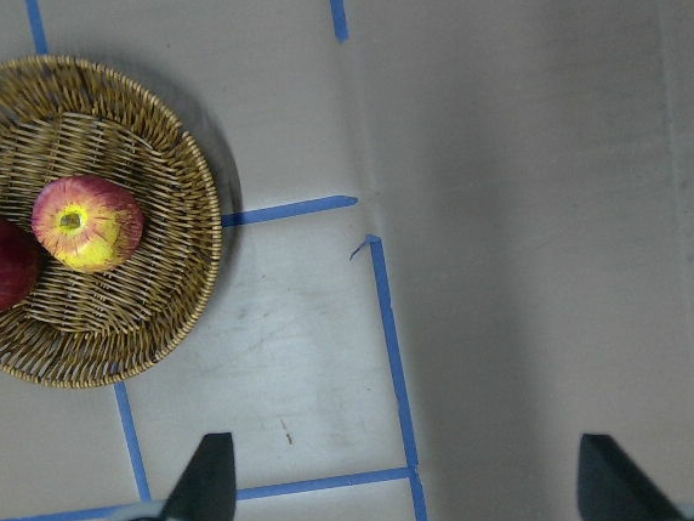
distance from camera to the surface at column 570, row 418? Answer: 0.473 meters.
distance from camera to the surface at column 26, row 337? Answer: 0.468 meters.
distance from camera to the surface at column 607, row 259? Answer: 0.449 meters.
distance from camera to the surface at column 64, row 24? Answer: 0.439 meters.
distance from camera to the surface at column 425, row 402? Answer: 0.476 meters.
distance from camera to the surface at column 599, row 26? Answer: 0.418 meters.
